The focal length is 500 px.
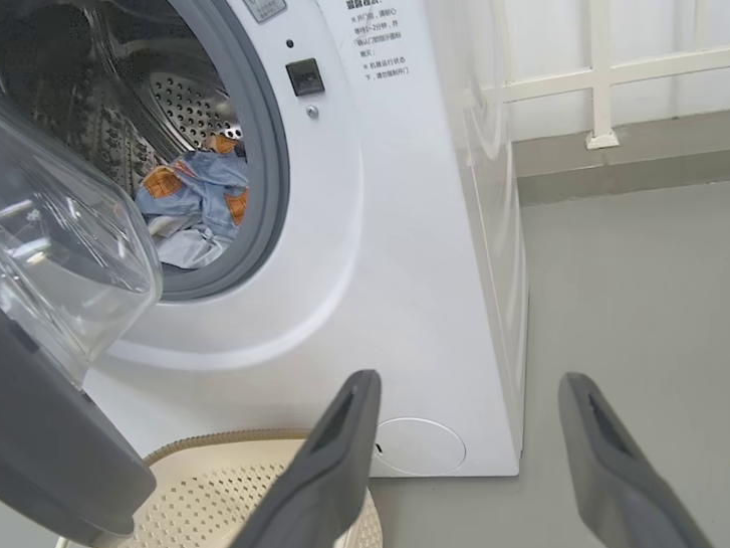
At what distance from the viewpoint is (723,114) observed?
39.25 inches

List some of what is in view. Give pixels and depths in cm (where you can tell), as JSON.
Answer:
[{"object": "steel drum", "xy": [183, 99]}, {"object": "white railing", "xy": [719, 59], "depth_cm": 86.7}]

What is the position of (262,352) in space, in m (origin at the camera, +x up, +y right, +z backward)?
(-0.079, -0.099, -0.502)

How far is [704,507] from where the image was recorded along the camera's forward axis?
41.4cm

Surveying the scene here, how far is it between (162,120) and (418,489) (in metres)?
0.482

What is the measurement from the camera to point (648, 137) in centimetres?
99.9

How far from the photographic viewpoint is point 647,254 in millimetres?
784

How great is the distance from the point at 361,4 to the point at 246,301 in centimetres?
28.4

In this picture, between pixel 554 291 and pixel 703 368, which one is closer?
pixel 703 368

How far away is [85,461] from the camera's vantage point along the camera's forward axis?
208 mm

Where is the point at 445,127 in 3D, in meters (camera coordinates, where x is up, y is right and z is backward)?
(0.096, 0.053, -0.321)

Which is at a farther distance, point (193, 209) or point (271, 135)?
point (193, 209)

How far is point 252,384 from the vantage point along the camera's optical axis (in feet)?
1.719

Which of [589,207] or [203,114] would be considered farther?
[589,207]

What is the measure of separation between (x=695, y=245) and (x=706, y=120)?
16.62 inches

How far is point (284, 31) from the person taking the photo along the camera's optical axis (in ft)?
1.103

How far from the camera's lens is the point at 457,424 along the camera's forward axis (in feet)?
1.575

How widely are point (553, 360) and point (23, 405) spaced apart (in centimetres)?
60.8
